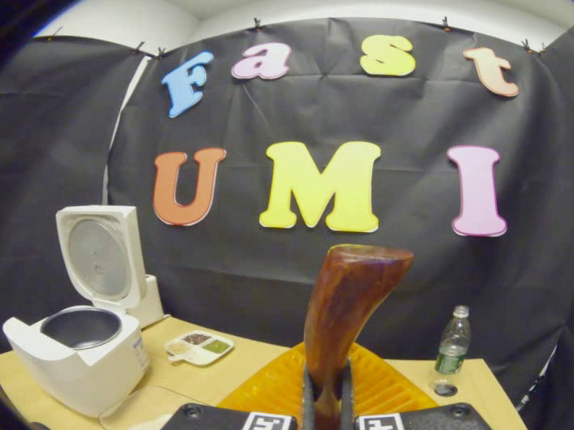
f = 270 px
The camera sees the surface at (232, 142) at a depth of 82 cm.
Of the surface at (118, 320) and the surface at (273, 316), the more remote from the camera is the surface at (273, 316).
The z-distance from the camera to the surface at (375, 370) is 9 cm.
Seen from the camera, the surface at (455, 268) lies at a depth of 57 cm.
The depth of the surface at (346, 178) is 71 cm.
